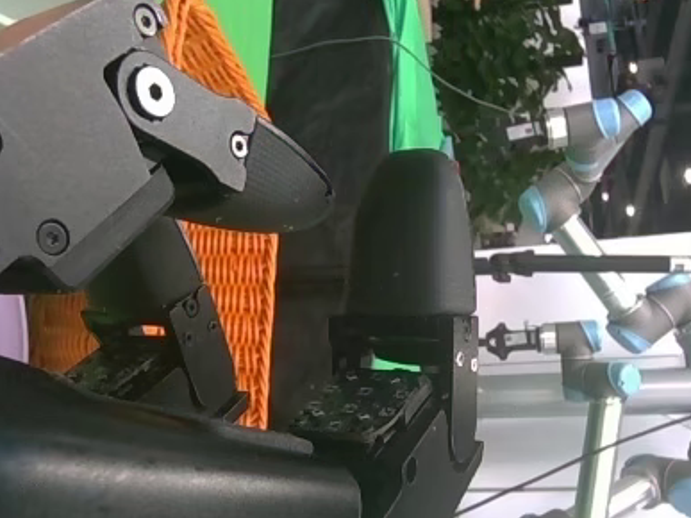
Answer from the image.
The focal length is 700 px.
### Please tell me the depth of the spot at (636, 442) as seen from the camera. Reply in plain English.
Its depth is about 1.73 m.

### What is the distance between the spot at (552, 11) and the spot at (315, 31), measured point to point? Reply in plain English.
It comes to 3.77 m.

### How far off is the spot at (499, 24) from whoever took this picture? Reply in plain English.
Its depth is about 4.49 m.

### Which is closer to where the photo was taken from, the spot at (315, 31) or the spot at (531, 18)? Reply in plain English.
The spot at (315, 31) is closer.

